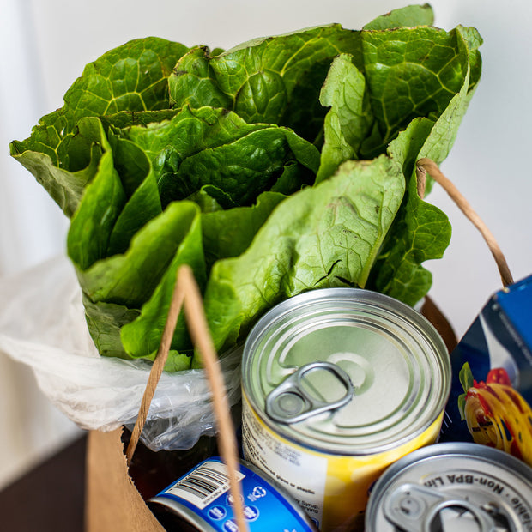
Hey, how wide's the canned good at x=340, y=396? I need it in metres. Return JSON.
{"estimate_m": 0.078}
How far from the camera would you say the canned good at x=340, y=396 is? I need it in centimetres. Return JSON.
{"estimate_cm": 33.3}
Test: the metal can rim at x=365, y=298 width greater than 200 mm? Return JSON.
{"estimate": false}
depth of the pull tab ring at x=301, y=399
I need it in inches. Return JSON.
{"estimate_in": 13.0}
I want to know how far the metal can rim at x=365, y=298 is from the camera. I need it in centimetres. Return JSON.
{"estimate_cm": 36.7}
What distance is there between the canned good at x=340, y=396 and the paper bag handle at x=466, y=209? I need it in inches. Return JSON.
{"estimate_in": 3.3}
